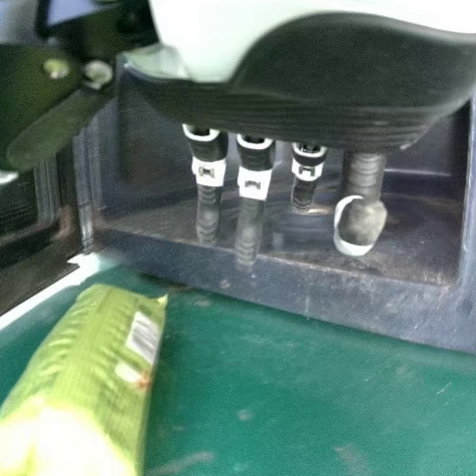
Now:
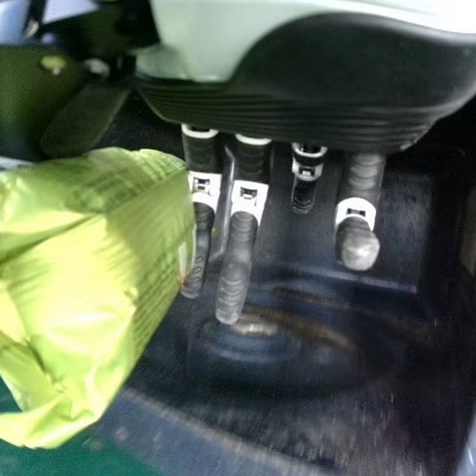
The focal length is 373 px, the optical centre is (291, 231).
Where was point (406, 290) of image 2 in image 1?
[438, 176]
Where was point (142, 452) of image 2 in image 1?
[242, 291]
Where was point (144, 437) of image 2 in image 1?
[243, 278]
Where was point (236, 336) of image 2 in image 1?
[300, 216]
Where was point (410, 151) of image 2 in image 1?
hidden
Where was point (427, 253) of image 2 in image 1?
[453, 143]
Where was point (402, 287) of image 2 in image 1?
[434, 174]
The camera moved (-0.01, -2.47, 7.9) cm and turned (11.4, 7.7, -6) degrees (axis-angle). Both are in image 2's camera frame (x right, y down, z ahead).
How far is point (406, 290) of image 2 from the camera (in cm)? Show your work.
In image 1: (438, 176)
Lens distortion: too large to triangulate
Depth by eye ≈ 39.6 cm
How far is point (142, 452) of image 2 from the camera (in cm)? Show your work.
In image 1: (242, 291)
Lens distortion: too large to triangulate
Depth by eye ≈ 16.0 cm
